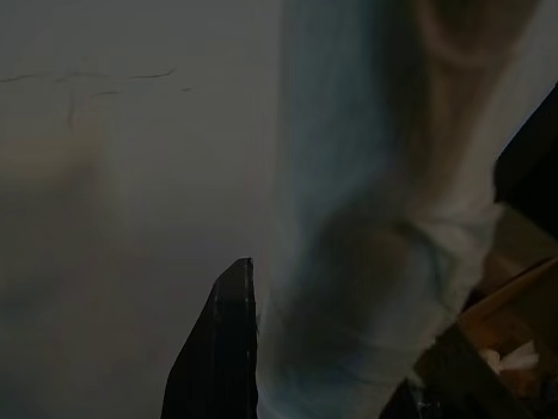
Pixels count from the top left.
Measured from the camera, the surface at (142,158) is 27.8 centimetres away.
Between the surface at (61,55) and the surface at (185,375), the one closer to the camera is the surface at (185,375).
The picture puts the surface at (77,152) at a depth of 25.7 centimetres.
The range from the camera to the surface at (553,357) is 100.7 centimetres.
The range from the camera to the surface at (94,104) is 24.1 centimetres.
